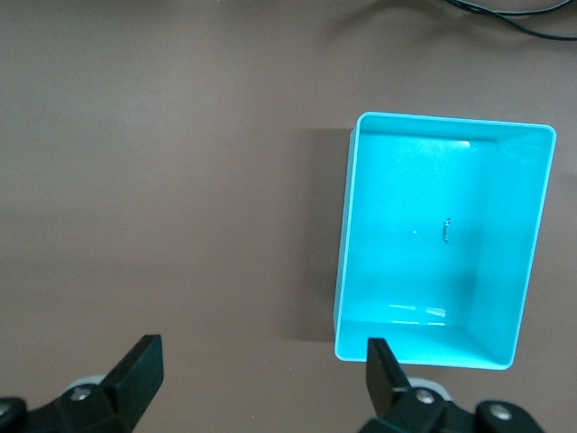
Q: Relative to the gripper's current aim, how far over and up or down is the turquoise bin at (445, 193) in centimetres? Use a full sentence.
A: The gripper is lined up with the turquoise bin once it moves 24.9 cm to the right and 5.4 cm up.
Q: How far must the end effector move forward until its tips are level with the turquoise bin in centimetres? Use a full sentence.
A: The approach depth from the fingertips to the turquoise bin is about 36.8 cm.
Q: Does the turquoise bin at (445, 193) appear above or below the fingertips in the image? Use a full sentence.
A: The turquoise bin at (445, 193) appears above the fingertips in the image.
